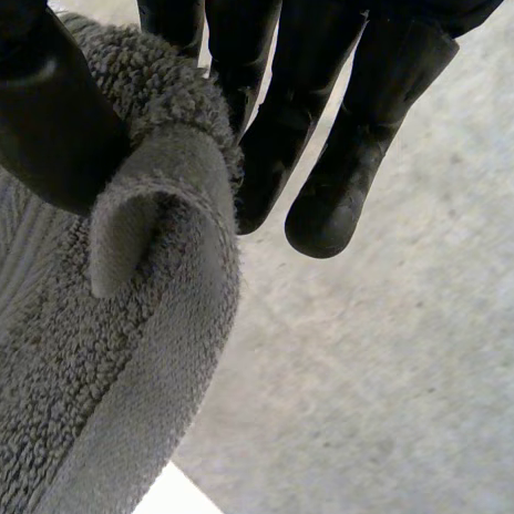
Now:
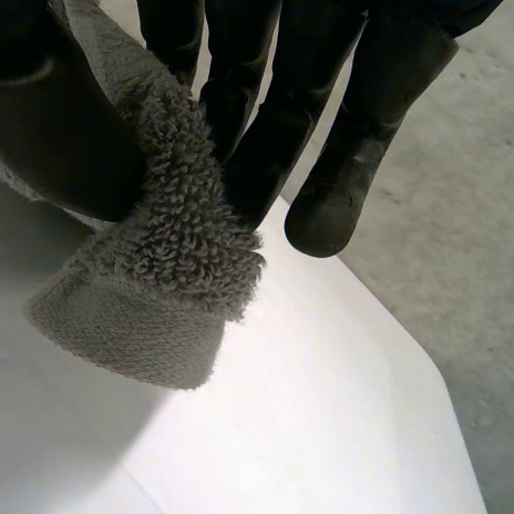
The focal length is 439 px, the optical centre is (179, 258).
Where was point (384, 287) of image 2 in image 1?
[188, 462]
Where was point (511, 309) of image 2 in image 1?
[282, 475]
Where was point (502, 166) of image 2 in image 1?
[257, 364]
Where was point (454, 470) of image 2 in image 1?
out of view
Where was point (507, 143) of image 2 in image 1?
[258, 347]
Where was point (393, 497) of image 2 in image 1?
out of view
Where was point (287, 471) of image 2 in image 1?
out of view
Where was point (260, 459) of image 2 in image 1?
out of view
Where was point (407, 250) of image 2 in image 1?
[200, 430]
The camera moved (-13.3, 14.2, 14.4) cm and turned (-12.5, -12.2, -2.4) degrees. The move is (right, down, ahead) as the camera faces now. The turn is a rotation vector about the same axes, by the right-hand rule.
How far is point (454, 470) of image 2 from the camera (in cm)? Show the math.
In image 1: out of view, so can't triangulate
Estimated depth ≈ 39.6 cm
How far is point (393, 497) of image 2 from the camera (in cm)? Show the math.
In image 1: out of view, so can't triangulate
Estimated depth ≈ 27.4 cm
